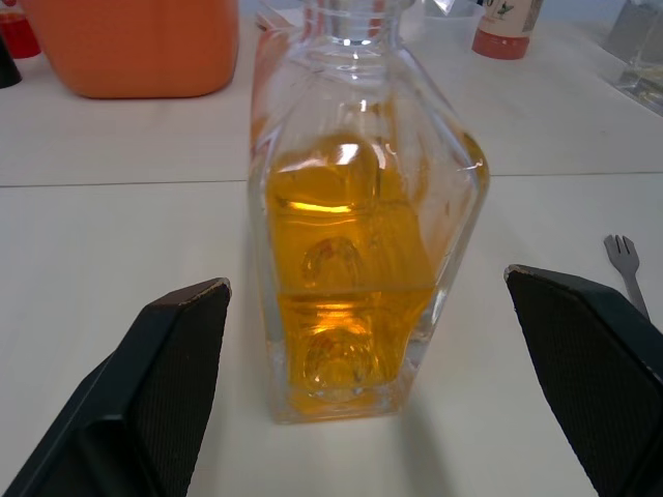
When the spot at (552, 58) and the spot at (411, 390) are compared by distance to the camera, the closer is the spot at (411, 390).
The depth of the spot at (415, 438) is 15.2cm.
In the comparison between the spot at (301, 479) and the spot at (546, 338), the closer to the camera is the spot at (546, 338).
